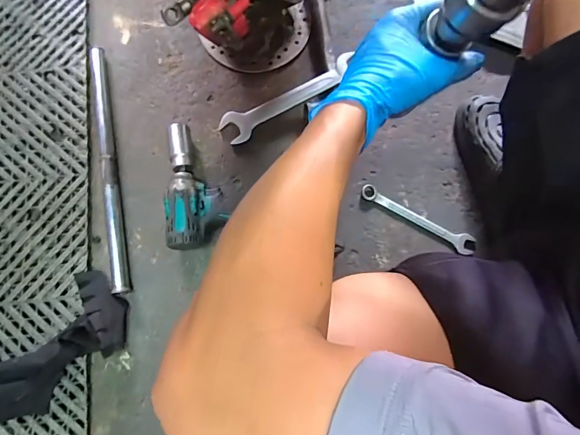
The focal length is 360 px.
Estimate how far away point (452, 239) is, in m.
0.618
